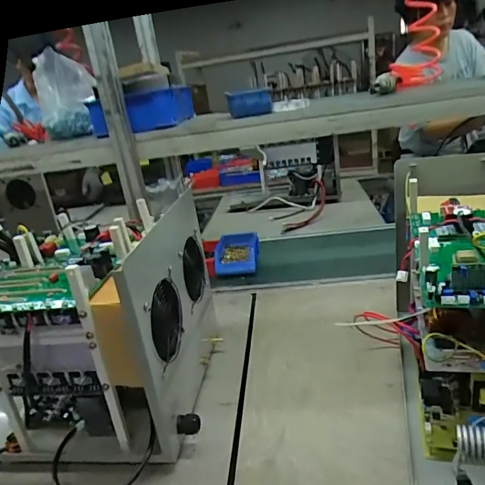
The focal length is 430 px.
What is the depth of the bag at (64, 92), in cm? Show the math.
Edges: (48, 46), (66, 139)
True span ≈ 25.2 cm
Span in the image = √((66 − 48)² + (139 − 46)²) = 95 px
Depth = focal length × true span ÷ span in the image = 430 × 25.2 ÷ 95 = 114.1 cm
